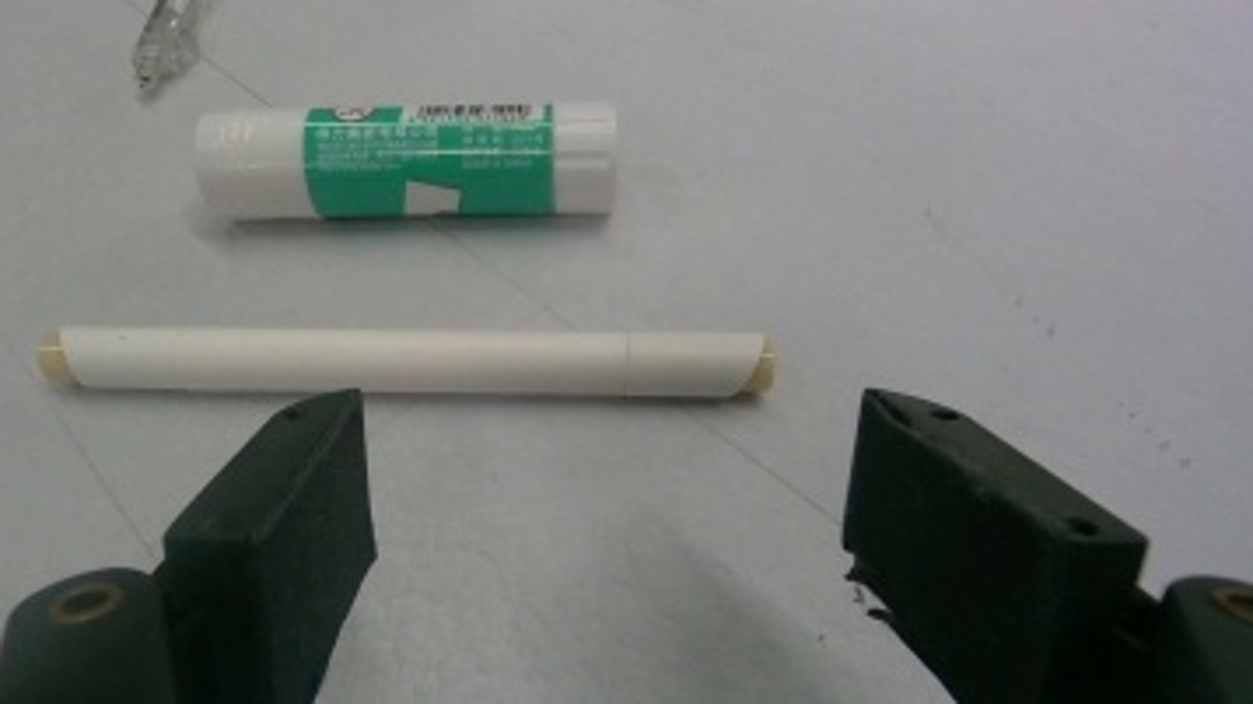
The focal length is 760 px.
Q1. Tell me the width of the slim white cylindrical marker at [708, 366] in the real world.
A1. 1.1 cm

